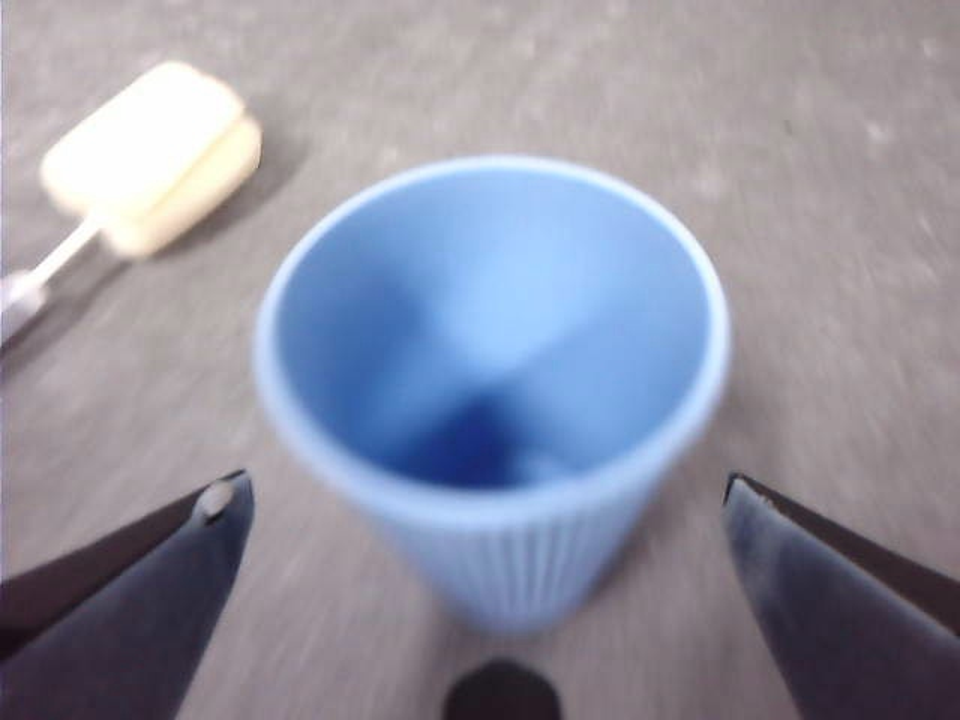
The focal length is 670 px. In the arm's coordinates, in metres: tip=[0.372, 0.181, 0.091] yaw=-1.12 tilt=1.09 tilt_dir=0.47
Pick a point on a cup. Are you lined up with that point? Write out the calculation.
Cup: pixel (495, 377)
Spot straight below the gripper: (495, 615)
Error right in the image ≈ 0.000 m
Error up in the image ≈ 0.047 m
Image right, in the arm's axes = (cos(yaw), sin(yaw)) = (cos(-1.12), sin(-1.12)) = (0.436, -0.900)
Image up, in the arm's axes = (-sin(yaw), cos(yaw)) = (0.900, 0.436)
Move = error right × image right + error up × image up = 0.000 × (0.436, -0.900) + 0.047 × (0.900, 0.436) = (0.042, 0.020) m
New position = tip + move = (0.372, 0.181) + (0.042, 0.020) = (0.414, 0.201) m
Length of the move = √(0.042² + 0.020²) = 0.047 m
Lined up (within 0.02 m)? 0.047 ≥ 0.02, so no
